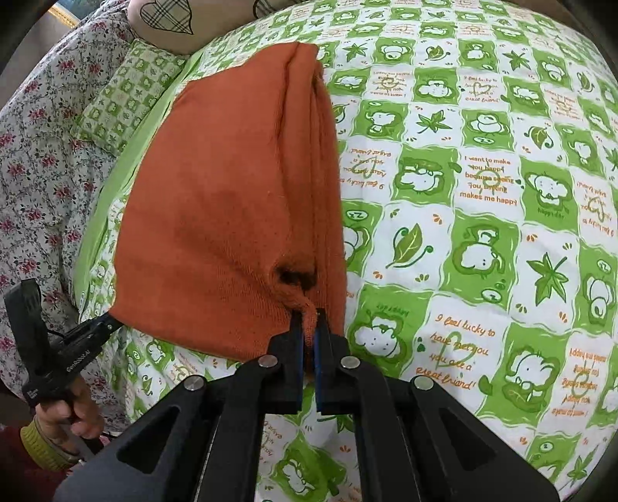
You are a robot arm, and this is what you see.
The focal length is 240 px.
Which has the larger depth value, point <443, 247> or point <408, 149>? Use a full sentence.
Comparing point <443, 247> with point <408, 149>, the object at greater depth is point <408, 149>.
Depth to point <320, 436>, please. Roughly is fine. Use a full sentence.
The estimated depth of point <320, 436> from the camera is 0.10 meters.
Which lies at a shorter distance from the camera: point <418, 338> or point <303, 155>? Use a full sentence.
Comparing point <418, 338> with point <303, 155>, the nearer to the camera is point <418, 338>.
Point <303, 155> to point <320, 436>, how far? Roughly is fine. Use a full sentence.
Taking depth into account, point <303, 155> and point <320, 436> are 0.15 meters apart.
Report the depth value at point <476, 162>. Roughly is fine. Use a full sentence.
The distance between the lens and point <476, 162> is 0.11 meters.
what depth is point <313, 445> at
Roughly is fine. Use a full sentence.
Point <313, 445> appears at a camera distance of 0.10 meters.
